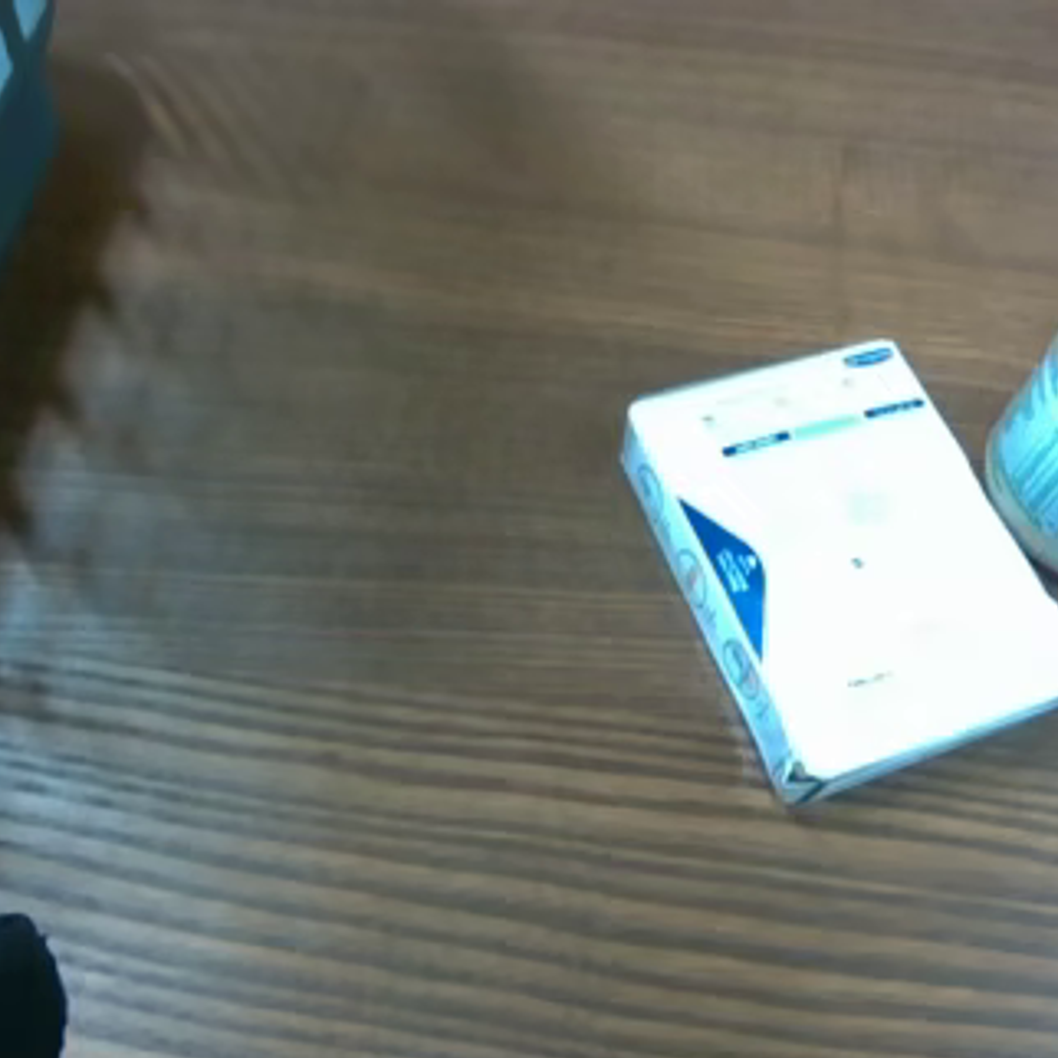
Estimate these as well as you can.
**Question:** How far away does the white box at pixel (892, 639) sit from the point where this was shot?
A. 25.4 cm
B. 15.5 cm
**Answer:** A

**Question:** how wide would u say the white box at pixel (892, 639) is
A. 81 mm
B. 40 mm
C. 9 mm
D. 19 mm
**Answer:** A

